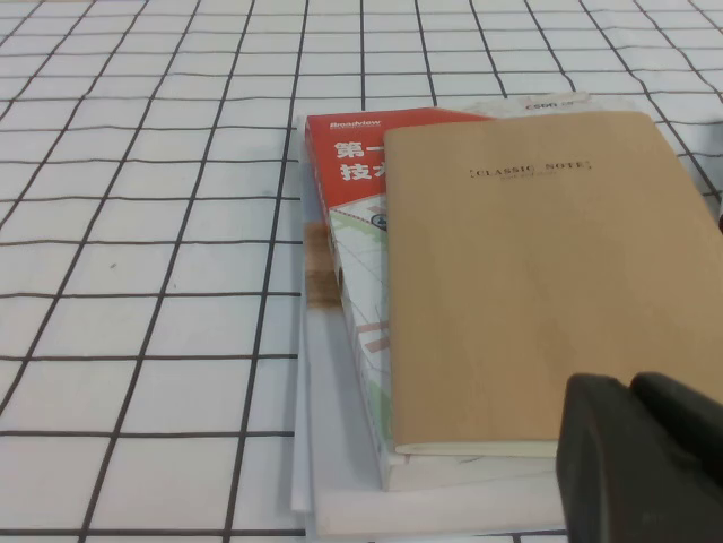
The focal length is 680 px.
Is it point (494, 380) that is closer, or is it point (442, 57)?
point (494, 380)

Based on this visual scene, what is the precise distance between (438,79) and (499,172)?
0.179 m

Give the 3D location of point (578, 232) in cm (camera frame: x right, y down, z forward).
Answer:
(9.6, -2.1, 29.6)

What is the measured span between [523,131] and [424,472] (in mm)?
205

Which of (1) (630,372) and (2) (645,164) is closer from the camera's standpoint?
(1) (630,372)

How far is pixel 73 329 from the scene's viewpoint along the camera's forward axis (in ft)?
1.013

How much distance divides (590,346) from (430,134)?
0.165 m

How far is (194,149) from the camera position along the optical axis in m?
0.423

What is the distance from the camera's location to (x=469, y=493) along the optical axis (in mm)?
234

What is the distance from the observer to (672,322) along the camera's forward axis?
25.5 centimetres

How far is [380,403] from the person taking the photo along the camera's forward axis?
24.2 centimetres

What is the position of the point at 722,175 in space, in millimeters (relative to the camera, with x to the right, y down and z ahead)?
(207, -59, 388)

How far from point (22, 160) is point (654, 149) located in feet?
1.171

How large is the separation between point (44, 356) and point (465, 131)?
0.769 feet

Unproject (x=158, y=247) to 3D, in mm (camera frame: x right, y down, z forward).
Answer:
(-100, -17, 352)

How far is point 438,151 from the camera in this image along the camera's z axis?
355mm

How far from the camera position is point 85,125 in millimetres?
448

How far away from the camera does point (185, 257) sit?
34.5 cm

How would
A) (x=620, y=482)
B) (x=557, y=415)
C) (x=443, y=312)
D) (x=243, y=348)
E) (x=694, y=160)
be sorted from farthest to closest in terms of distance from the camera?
(x=694, y=160)
(x=243, y=348)
(x=443, y=312)
(x=557, y=415)
(x=620, y=482)

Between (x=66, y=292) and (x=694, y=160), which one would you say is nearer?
(x=66, y=292)

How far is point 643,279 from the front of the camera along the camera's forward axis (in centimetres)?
27.2

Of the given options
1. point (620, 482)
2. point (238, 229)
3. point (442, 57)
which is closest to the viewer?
point (620, 482)

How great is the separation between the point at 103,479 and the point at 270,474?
2.39 inches
